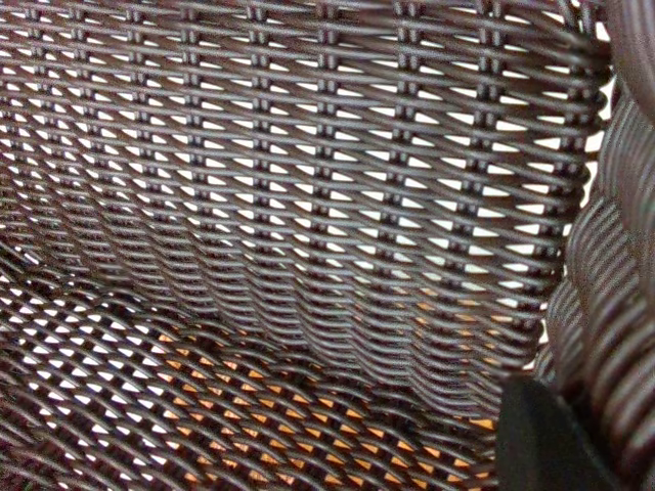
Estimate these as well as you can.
measured depth of the spot at pixel x=649, y=443 (millimetres): 97
